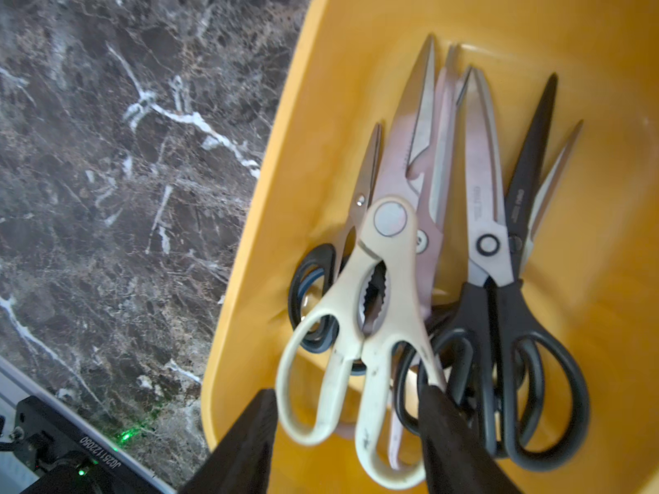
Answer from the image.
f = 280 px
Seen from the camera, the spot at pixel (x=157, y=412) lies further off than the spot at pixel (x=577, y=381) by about 13.9 cm.
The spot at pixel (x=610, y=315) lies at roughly 12.1 cm from the camera.
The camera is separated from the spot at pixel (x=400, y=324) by 11.3 cm.
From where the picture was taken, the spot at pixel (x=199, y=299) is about 21.2 cm away.
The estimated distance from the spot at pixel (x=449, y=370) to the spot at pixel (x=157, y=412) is 24.5 cm.
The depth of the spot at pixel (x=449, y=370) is 13.2 cm.
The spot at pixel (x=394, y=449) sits 12.7 cm from the camera.
